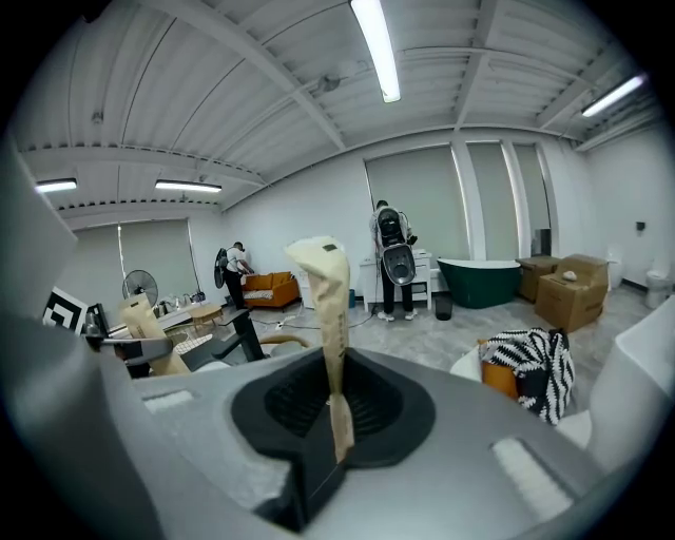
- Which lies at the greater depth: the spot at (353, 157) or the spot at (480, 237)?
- The spot at (353, 157)
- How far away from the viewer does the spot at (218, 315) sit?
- 2.23 m
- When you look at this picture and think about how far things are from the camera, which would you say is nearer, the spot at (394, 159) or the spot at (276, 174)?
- The spot at (394, 159)
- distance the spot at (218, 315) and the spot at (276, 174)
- 3.00 m
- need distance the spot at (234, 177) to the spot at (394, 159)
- 3.00 m
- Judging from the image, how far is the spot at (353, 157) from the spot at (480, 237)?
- 2.61 m
